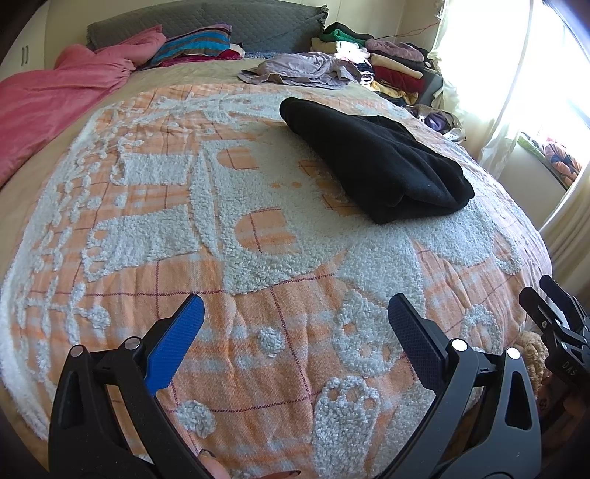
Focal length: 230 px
The depth of the point at <388, 65> is 129.0 centimetres.
In the comparison between the point at <296, 263> and the point at <179, 86>, the closer to the camera is the point at <296, 263>.
For the point at <229, 375> versus the point at <231, 47>, closer to the camera is the point at <229, 375>.
